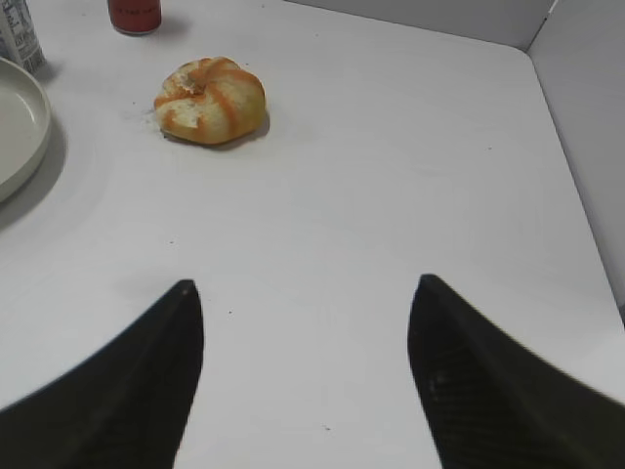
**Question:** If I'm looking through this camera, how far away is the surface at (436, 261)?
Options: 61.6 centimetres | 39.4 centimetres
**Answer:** 39.4 centimetres

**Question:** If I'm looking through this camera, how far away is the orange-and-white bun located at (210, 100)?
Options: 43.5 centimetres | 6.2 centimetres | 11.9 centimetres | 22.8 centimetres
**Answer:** 43.5 centimetres

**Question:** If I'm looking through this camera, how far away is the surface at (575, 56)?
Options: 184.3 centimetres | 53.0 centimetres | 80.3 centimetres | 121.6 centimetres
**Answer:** 53.0 centimetres

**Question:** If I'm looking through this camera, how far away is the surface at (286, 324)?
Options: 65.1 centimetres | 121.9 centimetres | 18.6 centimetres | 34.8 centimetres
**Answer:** 34.8 centimetres

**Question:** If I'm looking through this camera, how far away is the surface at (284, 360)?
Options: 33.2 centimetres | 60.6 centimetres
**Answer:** 33.2 centimetres

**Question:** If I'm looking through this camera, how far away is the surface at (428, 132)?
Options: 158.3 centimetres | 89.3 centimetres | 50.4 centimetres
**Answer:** 50.4 centimetres

